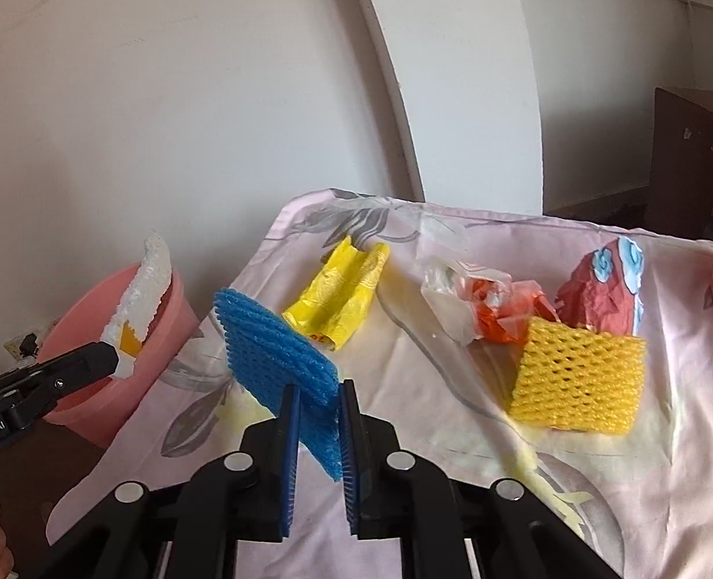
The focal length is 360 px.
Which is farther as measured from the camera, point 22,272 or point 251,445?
point 22,272

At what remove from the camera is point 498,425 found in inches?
7.03

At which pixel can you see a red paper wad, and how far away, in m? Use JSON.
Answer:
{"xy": [601, 290], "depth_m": 0.182}

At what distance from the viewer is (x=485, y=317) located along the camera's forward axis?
0.21 m

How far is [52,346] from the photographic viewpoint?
315 mm

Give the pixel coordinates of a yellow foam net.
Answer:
(577,383)

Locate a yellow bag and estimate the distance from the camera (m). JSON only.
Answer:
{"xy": [345, 296], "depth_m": 0.263}

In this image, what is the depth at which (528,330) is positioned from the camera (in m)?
0.18

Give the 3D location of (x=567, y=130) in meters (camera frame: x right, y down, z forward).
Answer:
(0.620, -0.455, 0.830)

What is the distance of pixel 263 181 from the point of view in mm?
692

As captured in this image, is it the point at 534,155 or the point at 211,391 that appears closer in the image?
the point at 211,391

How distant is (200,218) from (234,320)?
0.66 metres

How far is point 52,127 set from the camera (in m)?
0.49

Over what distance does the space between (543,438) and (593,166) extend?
3.614ft

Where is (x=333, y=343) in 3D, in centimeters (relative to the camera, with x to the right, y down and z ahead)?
(-1.7, 3.9, 25.7)

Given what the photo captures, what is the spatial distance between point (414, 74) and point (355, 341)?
46.9cm

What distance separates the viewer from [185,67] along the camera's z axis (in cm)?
51.2

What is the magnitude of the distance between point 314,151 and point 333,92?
0.420 feet

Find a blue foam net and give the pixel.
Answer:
(278, 345)

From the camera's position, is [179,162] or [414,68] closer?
[414,68]

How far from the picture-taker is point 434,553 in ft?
0.16
